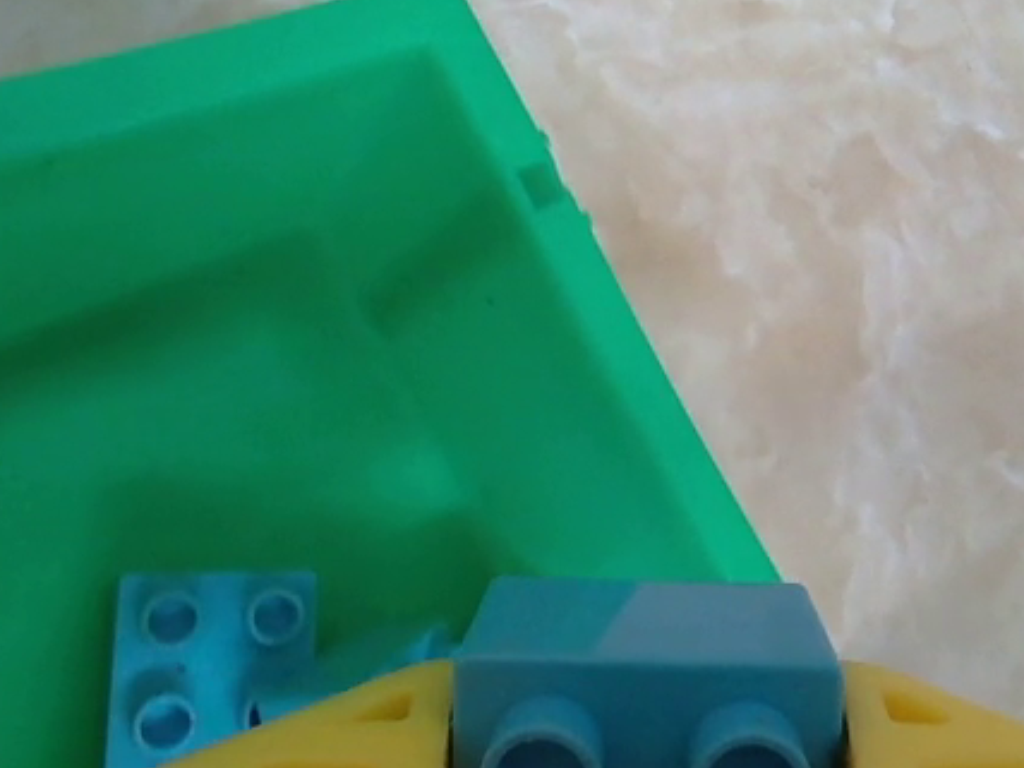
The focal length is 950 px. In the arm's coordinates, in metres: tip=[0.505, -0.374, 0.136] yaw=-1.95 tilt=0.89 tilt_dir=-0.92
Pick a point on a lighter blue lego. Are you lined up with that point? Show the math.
Lighter blue lego: pixel (212, 666)
Going straight down, the gripper lands at: (646, 717)
Gap right in the image ≈ -0.027 m
Gap up in the image ≈ 0.002 m
Image right, in the arm's axes = (cos(yaw), sin(yaw)) = (cos(-1.95), sin(-1.95)) = (-0.370, -0.929)
Image up, in the arm's axes = (-sin(yaw), cos(yaw)) = (0.929, -0.370)
Move = gap right × image right + gap up × image up = -0.027 × (-0.370, -0.929) + 0.002 × (0.929, -0.370) = (0.012, 0.024) m
Target = tip + move = (0.505, -0.374) + (0.012, 0.024) = (0.517, -0.350) m
Distance to move = √(0.012² + 0.024²) = 0.027 m
Lined up (within 0.02 m)? 0.027 ≥ 0.02, so no
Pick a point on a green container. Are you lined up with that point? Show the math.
Green container: pixel (250, 342)
Going straight down, the gripper lands at: (646, 717)
Gap right in the image ≈ -0.024 m
Gap up in the image ≈ 0.065 m
Image right, in the arm's axes = (cos(yaw), sin(yaw)) = (cos(-1.95), sin(-1.95)) = (-0.370, -0.929)
Image up, in the arm's axes = (-sin(yaw), cos(yaw)) = (0.929, -0.370)
Move = gap right × image right + gap up × image up = -0.024 × (-0.370, -0.929) + 0.065 × (0.929, -0.370) = (0.069, -0.002) m
Target = tip + move = (0.505, -0.374) + (0.069, -0.002) = (0.574, -0.376) m
Distance to move = √(0.069² + (-0.002)²) = 0.069 m
Lined up (within 0.02 m)? 0.069 ≥ 0.02, so no
